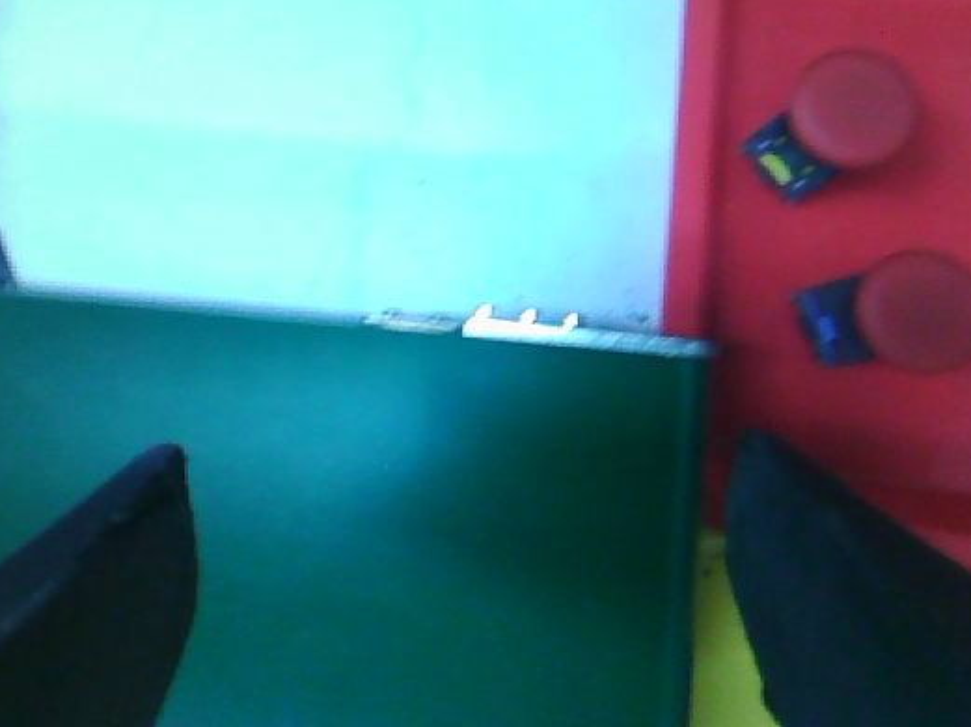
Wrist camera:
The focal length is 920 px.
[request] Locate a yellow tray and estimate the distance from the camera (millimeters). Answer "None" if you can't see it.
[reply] (x=720, y=642), 341mm
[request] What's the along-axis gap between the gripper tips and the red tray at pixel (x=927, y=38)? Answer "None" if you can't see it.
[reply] About 265mm along the axis.
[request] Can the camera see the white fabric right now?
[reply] No.
